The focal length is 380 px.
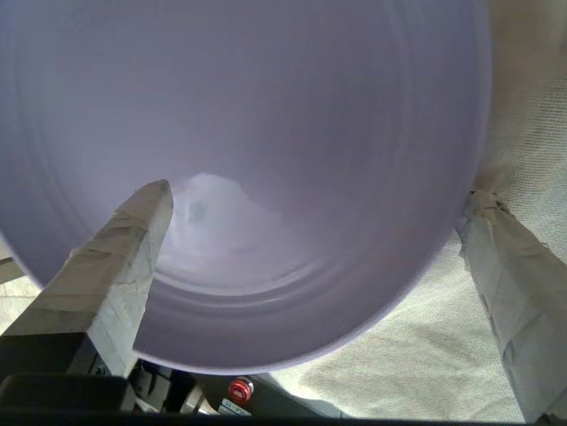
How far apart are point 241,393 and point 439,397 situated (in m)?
0.364

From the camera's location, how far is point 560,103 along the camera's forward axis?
100 mm

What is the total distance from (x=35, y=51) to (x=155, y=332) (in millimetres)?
126

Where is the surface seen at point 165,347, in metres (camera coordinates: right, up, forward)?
(-0.048, -0.055, 0.154)

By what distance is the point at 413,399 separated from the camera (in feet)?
0.462

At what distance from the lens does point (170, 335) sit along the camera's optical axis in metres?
0.156

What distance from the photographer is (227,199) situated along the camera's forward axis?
0.155 meters

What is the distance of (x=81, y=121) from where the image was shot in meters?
0.164

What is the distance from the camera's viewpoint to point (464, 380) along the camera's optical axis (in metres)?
0.130

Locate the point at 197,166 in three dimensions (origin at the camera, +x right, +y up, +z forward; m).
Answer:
(-0.036, 0.019, 0.158)

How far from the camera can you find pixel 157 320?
0.160 meters

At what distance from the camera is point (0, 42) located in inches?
5.92

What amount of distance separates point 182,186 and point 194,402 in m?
0.473

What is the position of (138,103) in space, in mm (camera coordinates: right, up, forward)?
(-60, 45, 158)

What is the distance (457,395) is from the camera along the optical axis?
0.133 m

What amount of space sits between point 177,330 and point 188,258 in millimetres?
30
